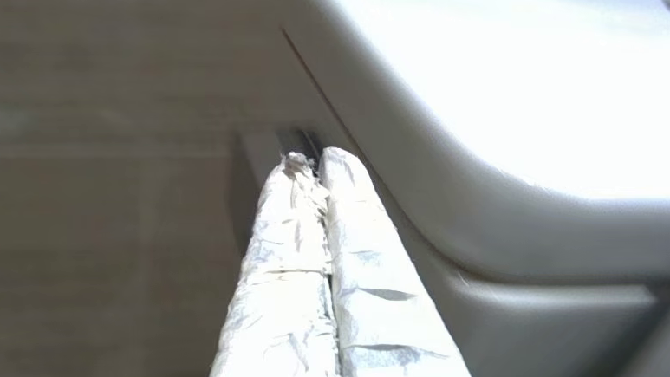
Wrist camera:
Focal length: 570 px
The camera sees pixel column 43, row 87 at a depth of 39.8 centimetres.
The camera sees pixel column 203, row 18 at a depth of 41.2 centimetres.
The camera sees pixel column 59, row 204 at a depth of 44.1 centimetres.
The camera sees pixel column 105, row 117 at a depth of 42.2 centimetres.
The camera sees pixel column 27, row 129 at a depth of 40.8 centimetres.
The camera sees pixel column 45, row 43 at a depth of 38.4 centimetres.
